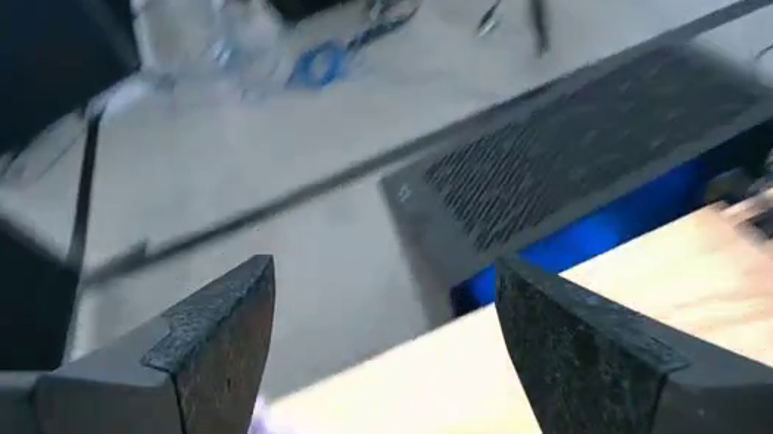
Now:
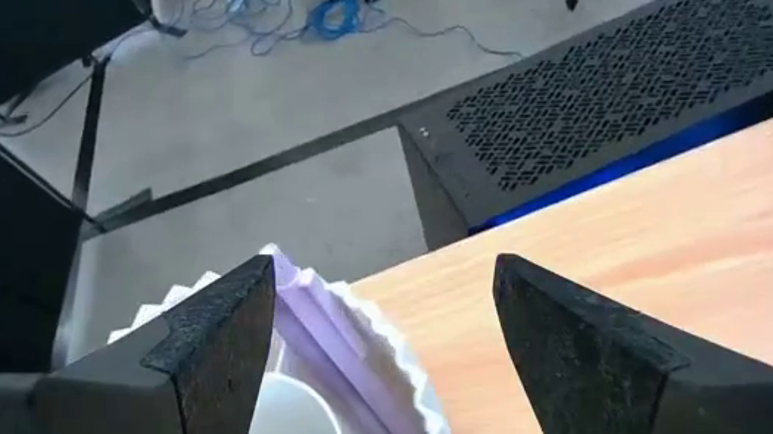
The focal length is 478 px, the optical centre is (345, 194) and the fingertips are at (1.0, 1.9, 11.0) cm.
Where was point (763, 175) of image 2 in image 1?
[691, 267]
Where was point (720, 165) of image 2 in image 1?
[657, 255]
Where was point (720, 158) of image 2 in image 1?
[657, 248]
